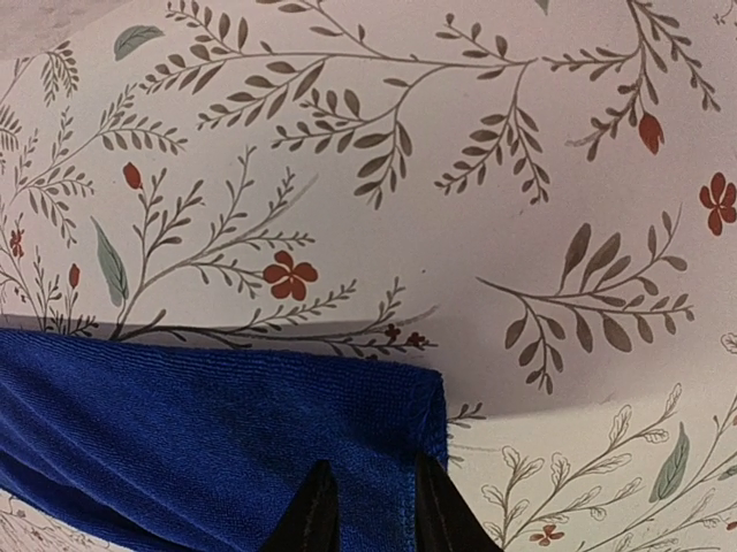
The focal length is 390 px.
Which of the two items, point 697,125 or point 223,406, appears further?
point 223,406

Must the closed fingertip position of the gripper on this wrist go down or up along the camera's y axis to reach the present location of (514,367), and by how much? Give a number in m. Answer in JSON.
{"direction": "up", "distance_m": 0.027}

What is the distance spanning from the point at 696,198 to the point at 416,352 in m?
0.092

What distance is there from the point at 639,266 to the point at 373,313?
7.5cm

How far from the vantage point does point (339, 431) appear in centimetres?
10.8

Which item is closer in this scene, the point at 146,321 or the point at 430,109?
the point at 430,109

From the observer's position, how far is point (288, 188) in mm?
101

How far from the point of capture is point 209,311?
0.113m

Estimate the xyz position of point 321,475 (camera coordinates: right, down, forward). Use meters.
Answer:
(-0.011, 0.047, 0.082)

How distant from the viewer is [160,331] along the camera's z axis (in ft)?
0.386

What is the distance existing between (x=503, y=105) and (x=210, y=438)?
0.134 m

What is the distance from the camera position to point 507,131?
90 mm

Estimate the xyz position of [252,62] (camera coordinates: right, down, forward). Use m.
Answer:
(-0.033, -0.059, 0.096)

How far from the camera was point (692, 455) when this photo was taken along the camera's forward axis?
0.314ft

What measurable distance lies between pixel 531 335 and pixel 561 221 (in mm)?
31

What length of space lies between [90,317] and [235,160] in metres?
0.087

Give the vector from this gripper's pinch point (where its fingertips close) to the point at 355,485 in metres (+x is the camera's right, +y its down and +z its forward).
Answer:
(-0.006, 0.014, 0.017)

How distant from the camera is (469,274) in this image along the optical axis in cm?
9.8

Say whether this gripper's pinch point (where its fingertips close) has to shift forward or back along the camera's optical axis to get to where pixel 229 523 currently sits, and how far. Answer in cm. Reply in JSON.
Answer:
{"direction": "forward", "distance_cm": 2.7}

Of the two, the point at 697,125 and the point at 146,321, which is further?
the point at 146,321

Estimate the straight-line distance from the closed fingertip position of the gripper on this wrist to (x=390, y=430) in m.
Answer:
0.015

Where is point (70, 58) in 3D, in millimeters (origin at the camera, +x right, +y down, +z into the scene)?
(-116, -83, 105)

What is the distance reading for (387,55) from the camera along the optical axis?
0.090 metres

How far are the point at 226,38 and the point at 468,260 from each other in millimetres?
94

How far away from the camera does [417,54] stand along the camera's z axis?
0.089 m
